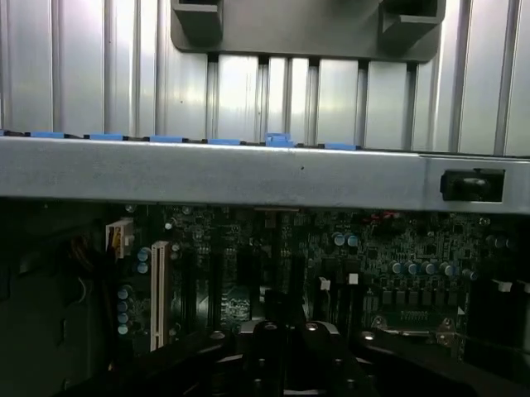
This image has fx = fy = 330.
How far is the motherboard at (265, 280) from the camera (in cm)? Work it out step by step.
True span: about 27.3 cm
Edge pixels: (119, 279), (471, 282)
Span in pixels = sqrt((471 - 119)^2 + (282 - 279)^2) = 352 px
Distance from the camera = focal length * true span / span in pixels = 330 * 27.3 / 352 = 25.6 cm
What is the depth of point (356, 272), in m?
0.25
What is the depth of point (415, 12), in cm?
23.4
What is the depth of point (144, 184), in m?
0.09
